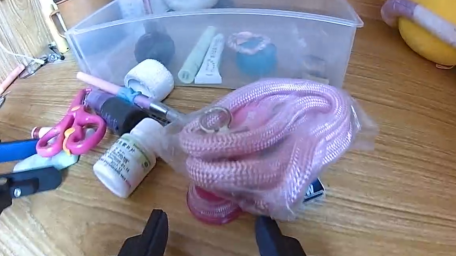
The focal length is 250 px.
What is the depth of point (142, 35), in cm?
18.0
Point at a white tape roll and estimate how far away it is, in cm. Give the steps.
Pixel: (149, 77)
Edges: (143, 94), (159, 61)
Size in the image = √((159 - 143)² + (94 - 61)²) = 37 px
True size ≈ 3.0 cm
Distance = focal length · true size / size in the image = 250 · 3.0 / 37 = 20.3 cm
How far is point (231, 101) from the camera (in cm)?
14.9
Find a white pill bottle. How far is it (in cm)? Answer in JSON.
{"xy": [125, 164], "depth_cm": 13.7}
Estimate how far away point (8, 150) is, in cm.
16.2
